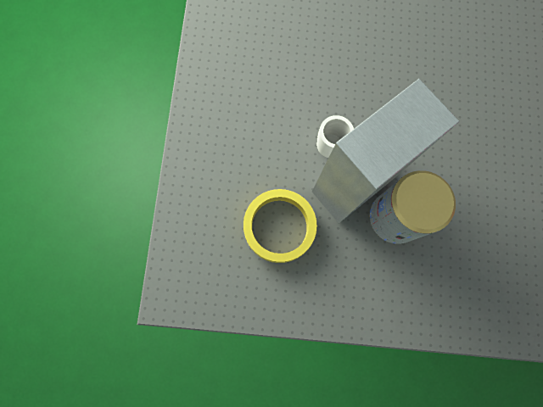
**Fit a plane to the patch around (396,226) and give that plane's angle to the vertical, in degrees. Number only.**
0

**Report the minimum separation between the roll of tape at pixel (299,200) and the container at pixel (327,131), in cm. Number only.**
7

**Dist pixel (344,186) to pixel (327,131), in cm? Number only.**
16

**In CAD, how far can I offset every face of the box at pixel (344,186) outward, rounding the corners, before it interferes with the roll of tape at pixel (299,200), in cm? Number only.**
2

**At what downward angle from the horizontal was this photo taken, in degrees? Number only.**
78

